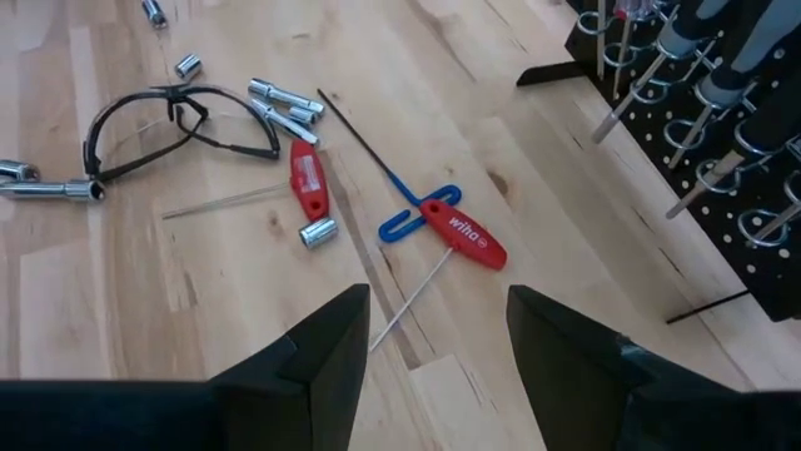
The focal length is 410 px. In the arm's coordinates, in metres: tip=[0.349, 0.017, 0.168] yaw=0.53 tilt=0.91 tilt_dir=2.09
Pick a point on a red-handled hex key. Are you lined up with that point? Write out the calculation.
Red-handled hex key: at (466, 236)
Spot straight below the gripper: (415, 397)
Gap right in the image ≈ 0.039 m
Gap up in the image ≈ 0.110 m
Image right, in the arm's axes = (cos(yaw), sin(yaw)) = (cos(0.53), sin(0.53)) = (0.863, 0.506)
Image up, in the arm's axes = (-sin(yaw), cos(yaw)) = (-0.506, 0.863)
Move = gap right * image right + gap up * image up = 0.039 * (0.863, 0.506) + 0.110 * (-0.506, 0.863) = (-0.022, 0.115) m
Target = tip + move = (0.349, 0.017) + (-0.022, 0.115) = (0.327, 0.132) m
Distance to move = sqrt((-0.022)^2 + 0.115^2) = 0.117 m
Lined up (within 0.02 m)? 0.117 >= 0.02, so no
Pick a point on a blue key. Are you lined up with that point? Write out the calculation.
Blue key: at (407, 213)
Spot straight below the gripper: (415, 397)
Gap right in the image ≈ -0.005 m
Gap up in the image ≈ 0.136 m
Image right, in the arm's axes = (cos(yaw), sin(yaw)) = (cos(0.53), sin(0.53)) = (0.863, 0.506)
Image up, in the arm's axes = (-sin(yaw), cos(yaw)) = (-0.506, 0.863)
Move = gap right * image right + gap up * image up = -0.005 * (0.863, 0.506) + 0.136 * (-0.506, 0.863) = (-0.073, 0.115) m
Target = tip + move = (0.349, 0.017) + (-0.073, 0.115) = (0.276, 0.132) m
Distance to move = sqrt((-0.073)^2 + 0.115^2) = 0.136 m
Lined up (within 0.02 m)? 0.136 >= 0.02, so no
